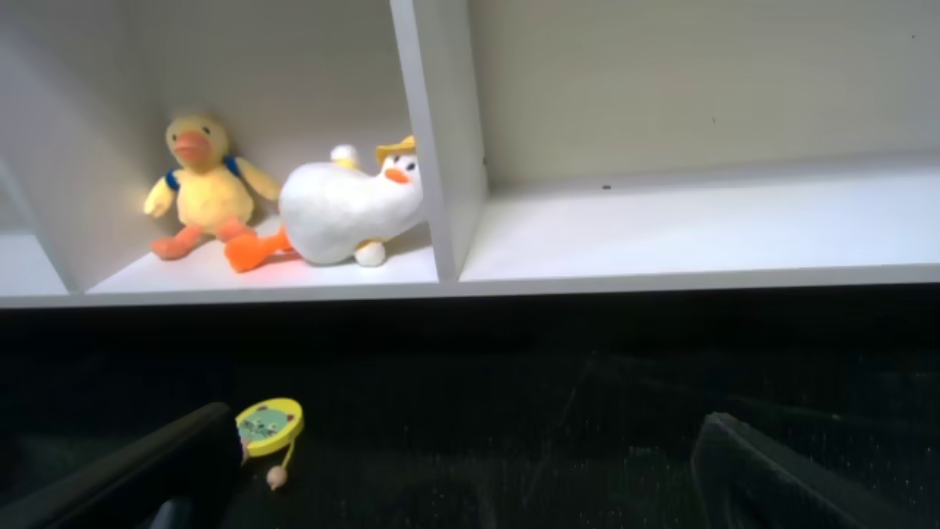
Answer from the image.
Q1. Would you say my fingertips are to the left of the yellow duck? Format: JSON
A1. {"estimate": false}

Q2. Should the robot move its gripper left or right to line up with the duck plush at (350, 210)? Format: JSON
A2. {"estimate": "left"}

